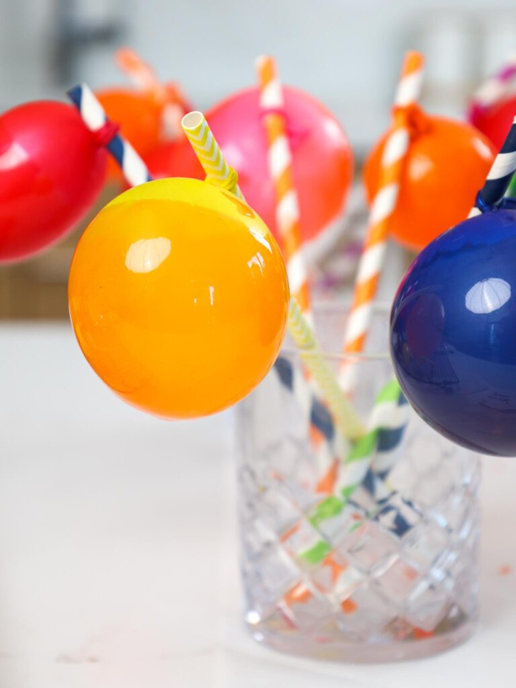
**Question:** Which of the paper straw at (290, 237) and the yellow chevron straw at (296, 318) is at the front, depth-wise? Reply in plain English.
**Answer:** It's the yellow chevron straw.

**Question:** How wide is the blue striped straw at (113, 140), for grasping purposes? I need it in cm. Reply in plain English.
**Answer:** Probably around 0.5 cm.

